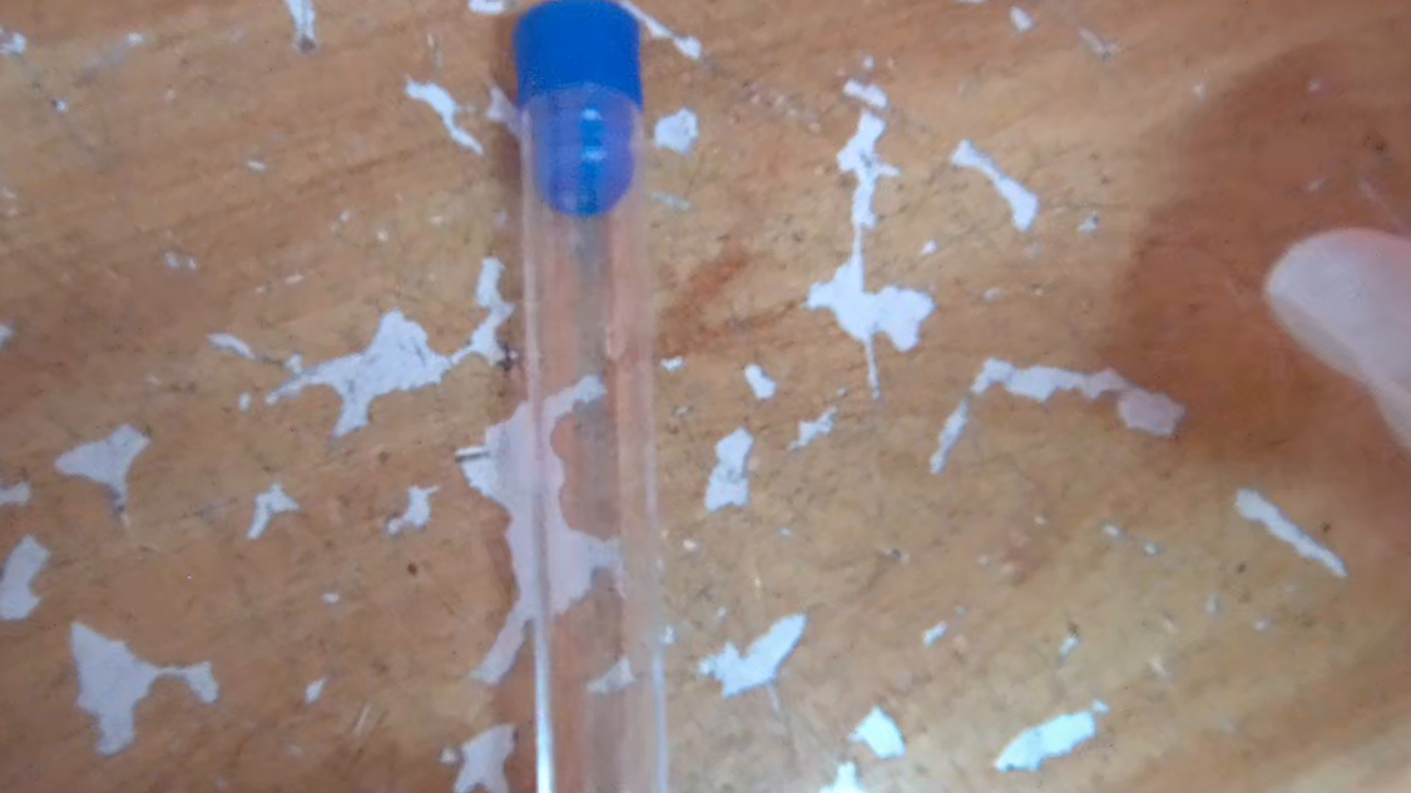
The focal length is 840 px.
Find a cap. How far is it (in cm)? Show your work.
Location: (575, 38)
Endpoints: (514, 51), (638, 51)
Apparent size = 638 - 514 = 124 px
Real size ≈ 1.6 cm
Depth = focal length · real size / apparent size = 840 · 1.6 / 124 = 10.8 cm
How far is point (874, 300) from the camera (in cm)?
11.3
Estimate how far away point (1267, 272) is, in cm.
12.3
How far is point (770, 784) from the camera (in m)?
0.103
